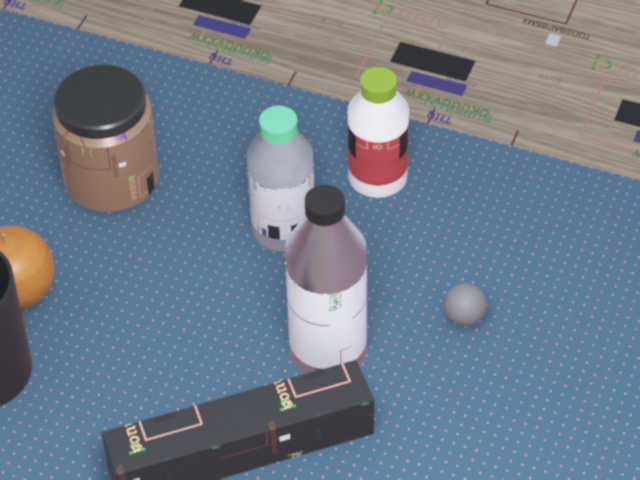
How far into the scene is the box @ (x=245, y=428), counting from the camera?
1.49 m
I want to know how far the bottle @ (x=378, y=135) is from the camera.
1.64 m
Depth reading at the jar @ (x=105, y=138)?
1.62 m
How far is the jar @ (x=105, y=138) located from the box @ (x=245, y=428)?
0.29 m
